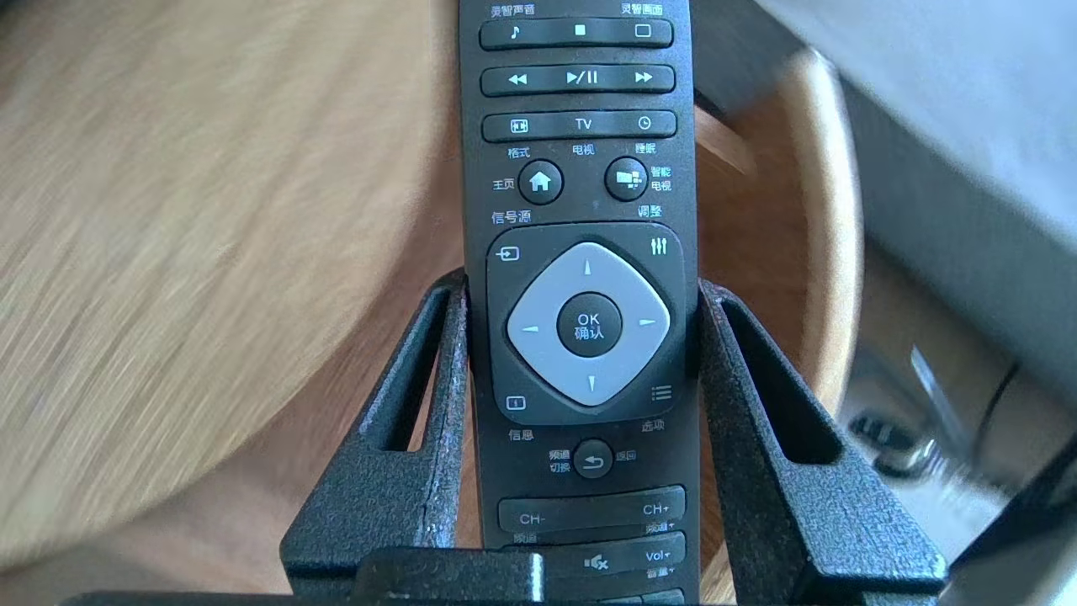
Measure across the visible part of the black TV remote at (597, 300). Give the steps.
Physical size ≈ 4.8 cm
Endpoints: (471, 304), (696, 298)
Size in pixels = √((696 − 471)² + (304 − 298)²) = 225 px
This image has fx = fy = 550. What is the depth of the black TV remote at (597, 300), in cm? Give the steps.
Distance = focal length × physical size / size in pixels = 550 × 4.8 / 225 = 11.7 cm
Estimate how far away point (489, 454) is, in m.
0.115
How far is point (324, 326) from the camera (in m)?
0.210
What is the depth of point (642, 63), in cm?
11.5
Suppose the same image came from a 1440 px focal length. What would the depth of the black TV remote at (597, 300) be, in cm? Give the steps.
Distance = focal length × physical size / size in pixels = 1440 × 4.8 / 225 = 30.7 cm
